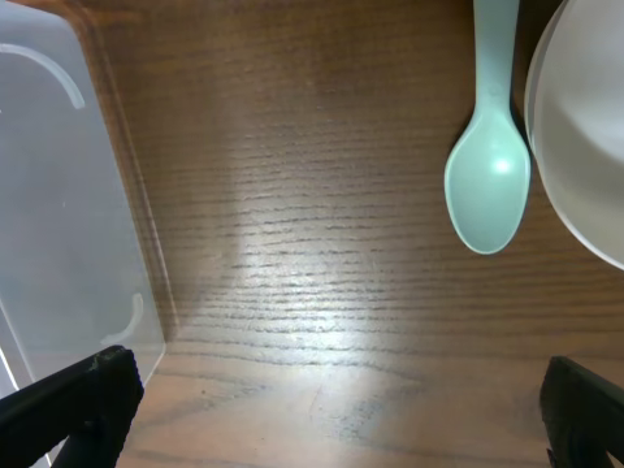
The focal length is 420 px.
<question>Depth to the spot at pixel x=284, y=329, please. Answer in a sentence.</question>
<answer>The spot at pixel x=284, y=329 has a depth from the camera of 21.4 cm.</answer>
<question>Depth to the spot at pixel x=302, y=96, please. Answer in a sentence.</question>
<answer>The spot at pixel x=302, y=96 has a depth from the camera of 17.0 cm.</answer>
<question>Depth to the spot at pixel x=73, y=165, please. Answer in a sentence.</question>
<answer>The spot at pixel x=73, y=165 has a depth from the camera of 19.5 cm.</answer>
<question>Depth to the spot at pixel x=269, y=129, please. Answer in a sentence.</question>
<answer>The spot at pixel x=269, y=129 has a depth from the camera of 17.7 cm.</answer>
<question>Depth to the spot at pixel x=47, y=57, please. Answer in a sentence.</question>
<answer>The spot at pixel x=47, y=57 has a depth from the camera of 17.8 cm.</answer>
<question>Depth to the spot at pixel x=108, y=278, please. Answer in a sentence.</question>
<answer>The spot at pixel x=108, y=278 has a depth from the camera of 21.5 cm.</answer>
